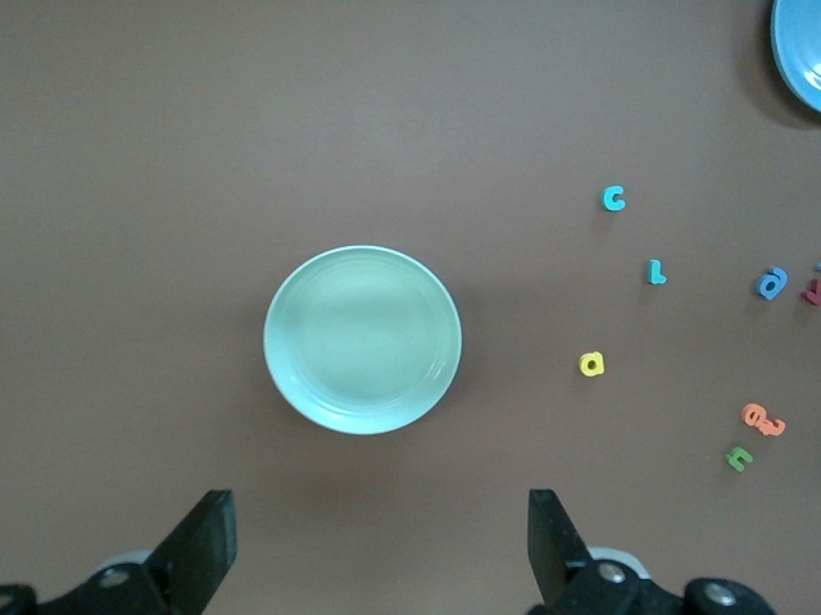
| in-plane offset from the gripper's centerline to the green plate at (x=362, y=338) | 4.5 centimetres to the left / 0.4 centimetres up |
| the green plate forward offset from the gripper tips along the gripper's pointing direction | 35.8 centimetres |
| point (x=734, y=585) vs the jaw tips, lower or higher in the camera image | lower |
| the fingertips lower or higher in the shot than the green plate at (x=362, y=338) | lower |
